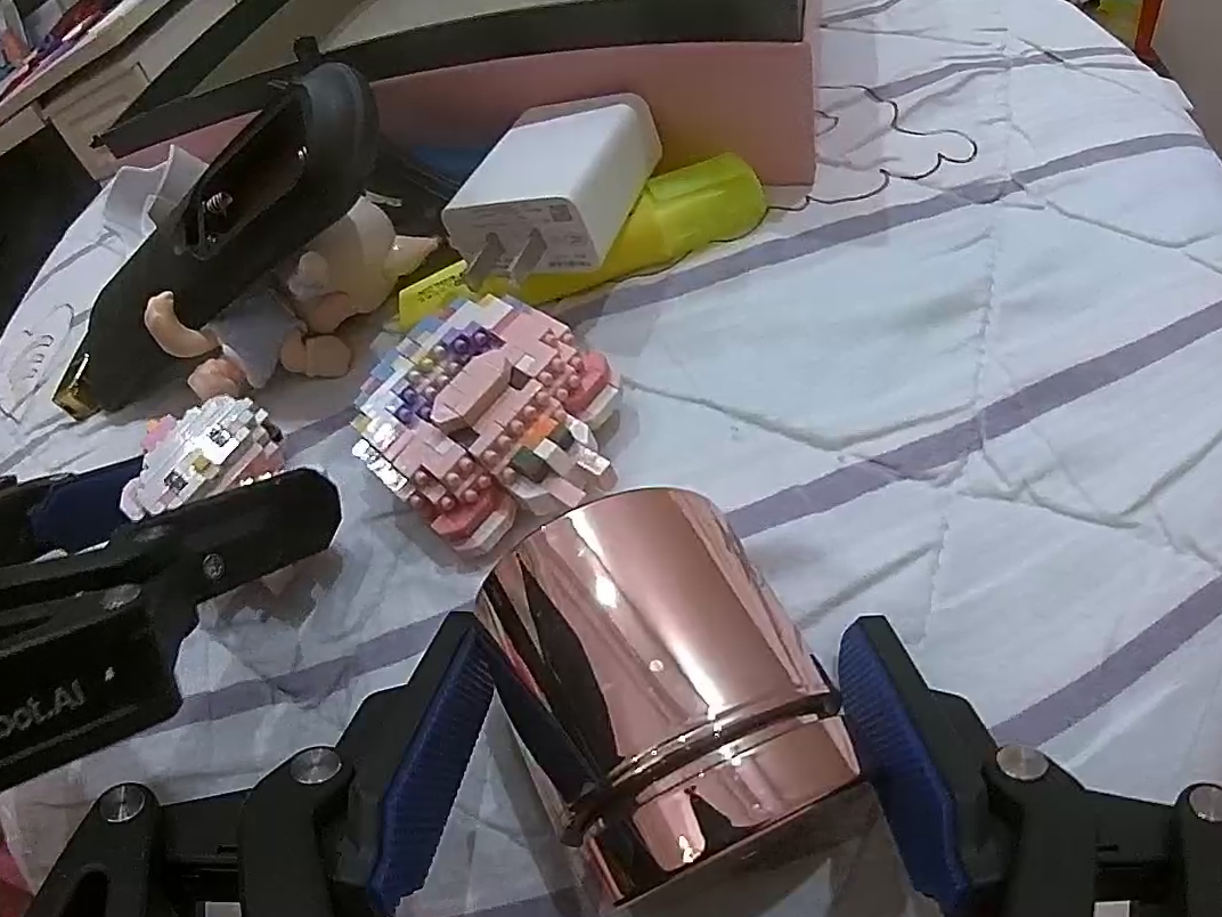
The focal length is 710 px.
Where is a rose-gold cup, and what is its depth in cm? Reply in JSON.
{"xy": [673, 707], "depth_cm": 8.2}
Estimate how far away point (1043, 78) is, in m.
0.204
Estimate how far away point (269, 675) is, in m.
0.133
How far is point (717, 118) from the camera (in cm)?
17.4
